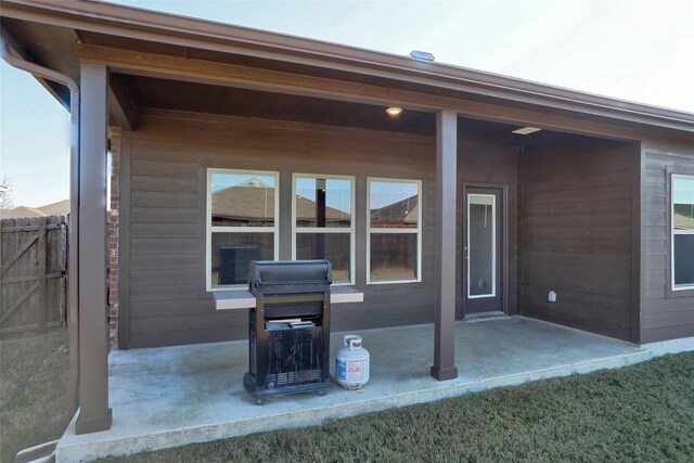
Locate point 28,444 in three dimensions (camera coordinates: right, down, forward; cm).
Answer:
(-215, 144, 275)

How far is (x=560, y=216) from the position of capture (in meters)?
5.57

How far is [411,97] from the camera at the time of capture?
345cm

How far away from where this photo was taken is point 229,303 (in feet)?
9.82

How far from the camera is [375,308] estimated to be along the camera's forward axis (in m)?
5.23

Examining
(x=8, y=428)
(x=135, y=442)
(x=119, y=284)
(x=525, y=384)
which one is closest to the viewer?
(x=135, y=442)

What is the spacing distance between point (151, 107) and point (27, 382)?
290 centimetres

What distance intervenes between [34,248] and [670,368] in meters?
7.78

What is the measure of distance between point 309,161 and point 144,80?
1961mm

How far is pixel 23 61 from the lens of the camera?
8.64 ft

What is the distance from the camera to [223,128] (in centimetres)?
458

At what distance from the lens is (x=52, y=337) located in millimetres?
5324

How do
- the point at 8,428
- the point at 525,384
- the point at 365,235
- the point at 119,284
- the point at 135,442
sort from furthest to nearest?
the point at 365,235, the point at 119,284, the point at 525,384, the point at 8,428, the point at 135,442

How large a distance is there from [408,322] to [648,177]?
3333 millimetres

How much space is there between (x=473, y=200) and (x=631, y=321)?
7.92 ft

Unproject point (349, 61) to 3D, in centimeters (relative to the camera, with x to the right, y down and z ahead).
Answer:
(2, -124, 296)

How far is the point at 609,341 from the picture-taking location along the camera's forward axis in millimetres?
4766

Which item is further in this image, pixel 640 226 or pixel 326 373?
pixel 640 226

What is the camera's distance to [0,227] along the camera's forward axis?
5445 millimetres

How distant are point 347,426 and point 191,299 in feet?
8.12

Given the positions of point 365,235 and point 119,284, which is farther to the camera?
point 365,235

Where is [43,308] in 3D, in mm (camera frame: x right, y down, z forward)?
(-4094, 1040, 5504)

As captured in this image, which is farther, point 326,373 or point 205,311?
point 205,311
